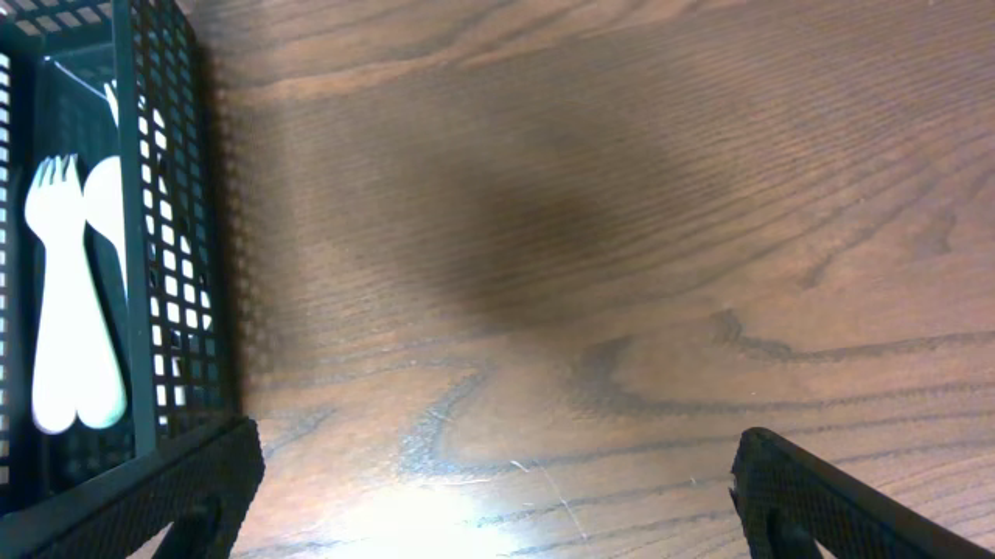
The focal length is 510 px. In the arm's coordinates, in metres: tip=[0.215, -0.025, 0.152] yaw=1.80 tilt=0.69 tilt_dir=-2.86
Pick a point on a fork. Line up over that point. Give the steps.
Fork: pixel (78, 387)
Going straight down, the gripper lands at: (507, 432)
Error right in the picture ≈ -0.219 m
Error up in the picture ≈ 0.019 m
Picture right, in the arm's axes = (cos(yaw), sin(yaw)) = (cos(1.80), sin(1.80)) = (-0.227, 0.974)
Picture up, in the arm's axes = (-sin(yaw), cos(yaw)) = (-0.974, -0.227)
Move = error right × picture right + error up × picture up = -0.219 × (-0.227, 0.974) + 0.019 × (-0.974, -0.227) = (0.031, -0.218) m
Goal = tip + move = (0.215, -0.025) + (0.031, -0.218) = (0.246, -0.243) m
Length of the move = √(0.031² + (-0.218)²) = 0.220 m
Lined up before moving (within 0.02 m)? 0.220 ≥ 0.02, so no
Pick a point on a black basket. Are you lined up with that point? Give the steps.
Black basket: pixel (78, 44)
Going straight down, the gripper lands at: (507, 432)
Error right in the picture ≈ -0.264 m
Error up in the picture ≈ 0.226 m
Picture right, in the arm's axes = (cos(yaw), sin(yaw)) = (cos(1.80), sin(1.80)) = (-0.227, 0.974)
Picture up, in the arm's axes = (-sin(yaw), cos(yaw)) = (-0.974, -0.227)
Move = error right × picture right + error up × picture up = -0.264 × (-0.227, 0.974) + 0.226 × (-0.974, -0.227) = (-0.160, -0.308) m
Goal = tip + move = (0.215, -0.025) + (-0.160, -0.308) = (0.055, -0.333) m
Length of the move = √((-0.160)² + (-0.308)²) = 0.347 m
Lined up (within 0.02 m)? 0.347 ≥ 0.02, so no
